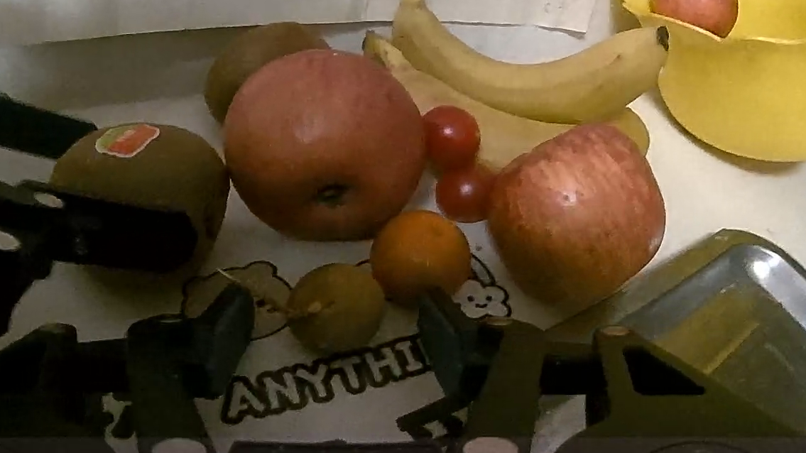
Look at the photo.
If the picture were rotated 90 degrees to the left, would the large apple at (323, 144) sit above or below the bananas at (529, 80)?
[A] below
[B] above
A
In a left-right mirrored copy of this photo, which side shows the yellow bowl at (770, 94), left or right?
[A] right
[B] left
B
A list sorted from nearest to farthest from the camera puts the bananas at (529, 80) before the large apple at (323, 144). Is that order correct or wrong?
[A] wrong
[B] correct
A
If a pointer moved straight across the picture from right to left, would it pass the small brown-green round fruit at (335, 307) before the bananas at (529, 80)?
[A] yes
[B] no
B
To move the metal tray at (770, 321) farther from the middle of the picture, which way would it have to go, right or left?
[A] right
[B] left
A
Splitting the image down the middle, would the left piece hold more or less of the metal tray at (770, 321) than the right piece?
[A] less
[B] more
A
